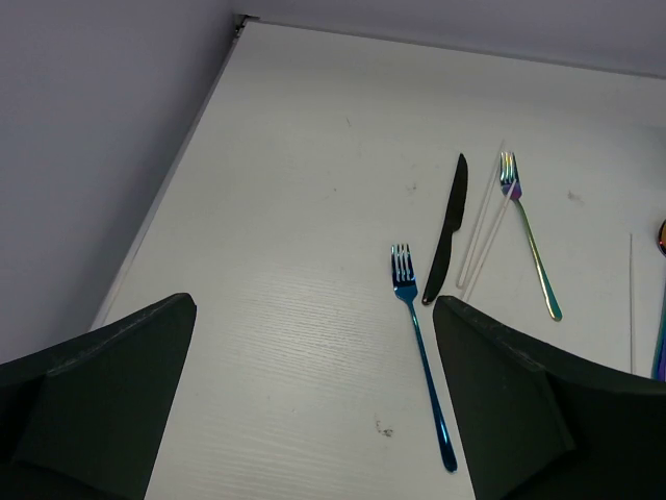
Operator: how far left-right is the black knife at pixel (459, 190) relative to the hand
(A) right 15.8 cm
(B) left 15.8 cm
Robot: (A)
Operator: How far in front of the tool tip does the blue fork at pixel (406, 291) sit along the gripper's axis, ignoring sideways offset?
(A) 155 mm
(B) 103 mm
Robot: (A)
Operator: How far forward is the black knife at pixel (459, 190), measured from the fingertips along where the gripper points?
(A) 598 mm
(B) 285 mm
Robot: (B)
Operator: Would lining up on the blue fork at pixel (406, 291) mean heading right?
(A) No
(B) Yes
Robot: (B)
